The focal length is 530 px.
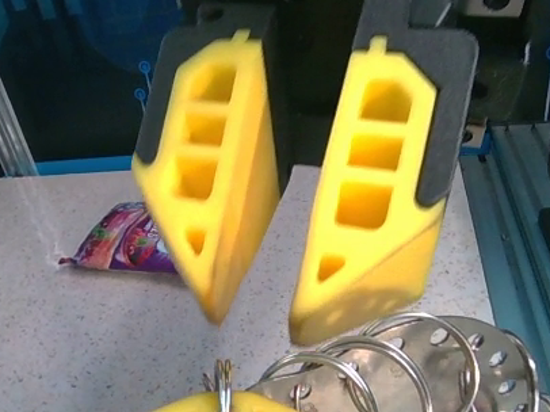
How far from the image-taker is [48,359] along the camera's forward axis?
43.5 centimetres

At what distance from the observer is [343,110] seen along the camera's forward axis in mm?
115

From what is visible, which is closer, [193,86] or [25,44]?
[193,86]

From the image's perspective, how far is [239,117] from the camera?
0.119 m

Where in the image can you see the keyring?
(221,382)

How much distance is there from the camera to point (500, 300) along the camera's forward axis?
0.438 m

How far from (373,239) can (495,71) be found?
0.069m

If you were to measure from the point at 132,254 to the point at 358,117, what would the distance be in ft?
1.436

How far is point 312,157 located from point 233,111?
2.37 inches

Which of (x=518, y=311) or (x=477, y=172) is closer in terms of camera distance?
(x=518, y=311)

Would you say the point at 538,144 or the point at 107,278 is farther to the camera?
the point at 538,144

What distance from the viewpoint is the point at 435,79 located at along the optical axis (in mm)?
114

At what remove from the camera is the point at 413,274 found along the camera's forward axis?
113 mm

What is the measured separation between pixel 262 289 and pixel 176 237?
1.232 ft

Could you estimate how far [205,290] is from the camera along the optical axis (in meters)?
0.110

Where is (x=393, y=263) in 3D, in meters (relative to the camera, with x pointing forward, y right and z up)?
(0.107, 0.023, -0.012)

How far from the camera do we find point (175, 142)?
0.120 metres

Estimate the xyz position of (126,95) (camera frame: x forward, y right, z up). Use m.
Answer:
(0.781, -0.223, 0.166)
